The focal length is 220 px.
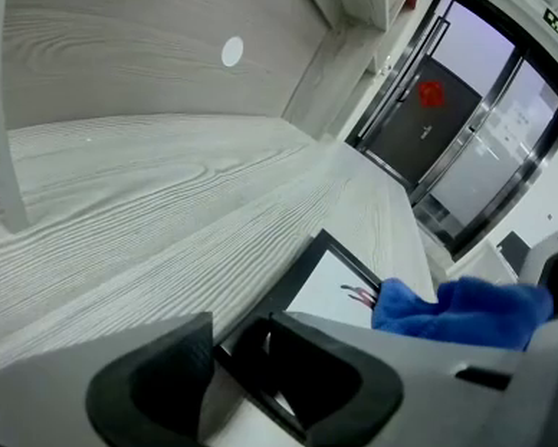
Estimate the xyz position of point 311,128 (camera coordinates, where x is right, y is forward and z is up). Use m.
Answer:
(0.095, 0.575, 0.263)

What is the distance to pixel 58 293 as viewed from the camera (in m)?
0.069

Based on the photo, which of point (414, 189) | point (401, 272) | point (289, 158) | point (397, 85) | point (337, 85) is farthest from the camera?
point (414, 189)

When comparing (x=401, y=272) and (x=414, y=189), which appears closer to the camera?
(x=401, y=272)

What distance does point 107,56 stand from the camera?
138 millimetres

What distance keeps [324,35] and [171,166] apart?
54.8 centimetres

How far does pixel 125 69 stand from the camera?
165mm

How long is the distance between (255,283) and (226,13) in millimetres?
339

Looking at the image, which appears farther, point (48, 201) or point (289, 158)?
point (289, 158)

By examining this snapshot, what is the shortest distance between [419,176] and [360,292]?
2.864m

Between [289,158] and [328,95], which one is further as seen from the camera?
[328,95]

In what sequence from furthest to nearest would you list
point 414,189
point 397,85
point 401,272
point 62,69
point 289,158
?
point 414,189 → point 397,85 → point 289,158 → point 401,272 → point 62,69

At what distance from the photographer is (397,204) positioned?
1.703 ft

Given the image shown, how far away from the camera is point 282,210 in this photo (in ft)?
0.726

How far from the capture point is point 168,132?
22.2cm

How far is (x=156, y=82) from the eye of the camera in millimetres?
211

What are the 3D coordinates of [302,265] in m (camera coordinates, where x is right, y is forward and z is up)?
(0.018, 0.162, -0.031)

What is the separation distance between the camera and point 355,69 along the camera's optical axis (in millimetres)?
466

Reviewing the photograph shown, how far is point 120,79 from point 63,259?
8.17 inches

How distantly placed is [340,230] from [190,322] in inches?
8.12

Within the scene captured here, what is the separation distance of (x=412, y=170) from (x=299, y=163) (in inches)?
105.75

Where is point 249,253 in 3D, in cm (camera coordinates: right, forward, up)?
(-2.1, 15.5, -2.2)

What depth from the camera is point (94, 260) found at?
0.295 ft
